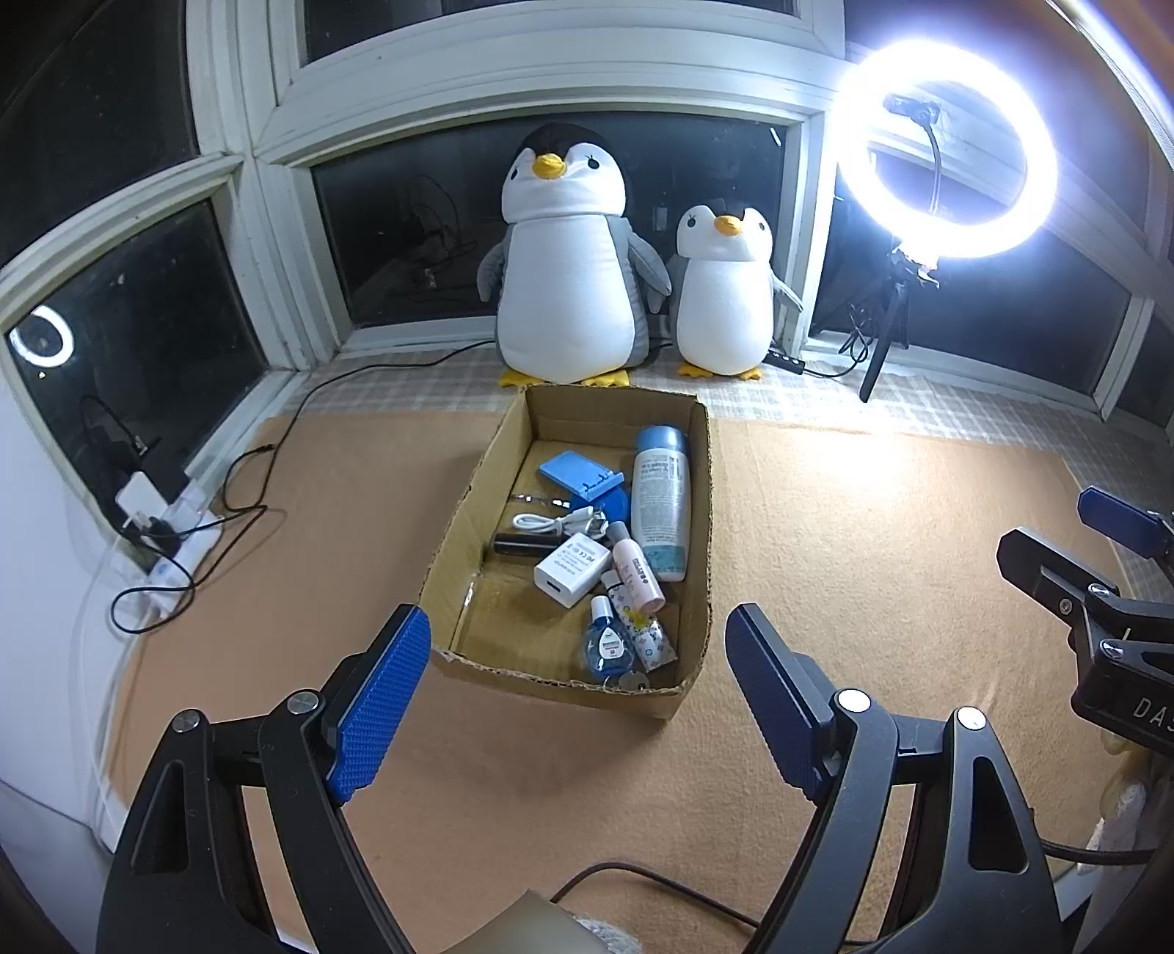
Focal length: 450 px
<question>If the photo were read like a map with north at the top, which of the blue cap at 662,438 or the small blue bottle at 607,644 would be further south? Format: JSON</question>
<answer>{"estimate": "the small blue bottle"}</answer>
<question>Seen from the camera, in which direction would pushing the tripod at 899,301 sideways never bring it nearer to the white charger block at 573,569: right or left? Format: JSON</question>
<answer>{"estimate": "right"}</answer>
